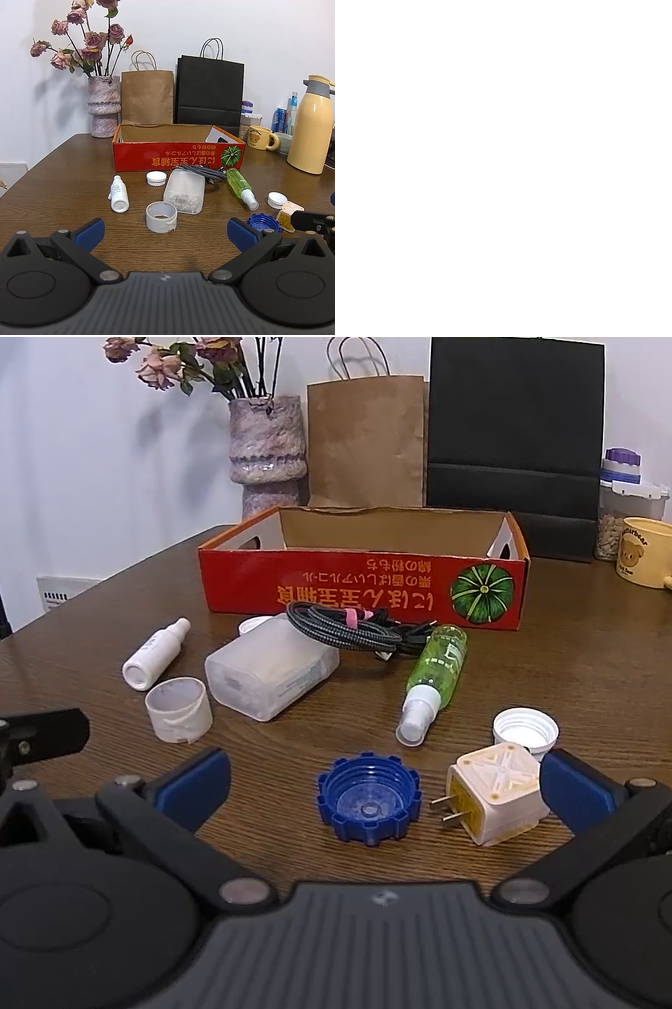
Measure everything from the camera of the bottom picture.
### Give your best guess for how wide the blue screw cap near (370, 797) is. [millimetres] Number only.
52

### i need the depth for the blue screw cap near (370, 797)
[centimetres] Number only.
23.9

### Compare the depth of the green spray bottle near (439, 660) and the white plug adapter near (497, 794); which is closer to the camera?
white plug adapter

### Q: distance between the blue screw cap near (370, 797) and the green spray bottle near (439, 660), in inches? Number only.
4.8

